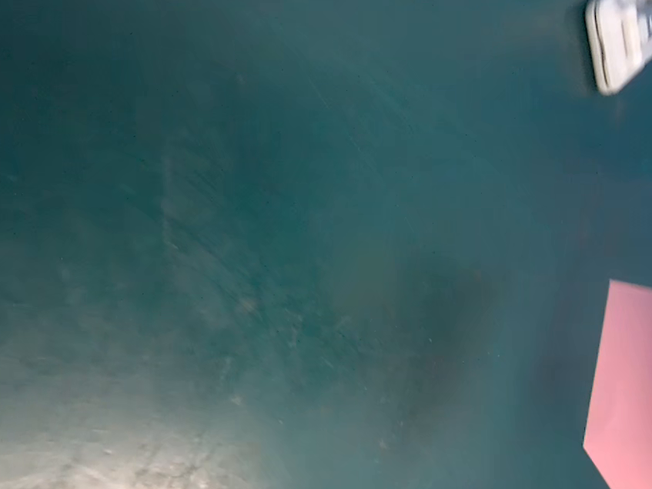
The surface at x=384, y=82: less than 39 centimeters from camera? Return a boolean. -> true
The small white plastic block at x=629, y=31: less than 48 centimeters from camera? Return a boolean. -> true
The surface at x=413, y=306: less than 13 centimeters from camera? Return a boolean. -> false
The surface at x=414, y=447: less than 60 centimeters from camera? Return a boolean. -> true
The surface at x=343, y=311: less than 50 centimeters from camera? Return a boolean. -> true
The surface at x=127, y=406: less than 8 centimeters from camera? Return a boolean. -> false
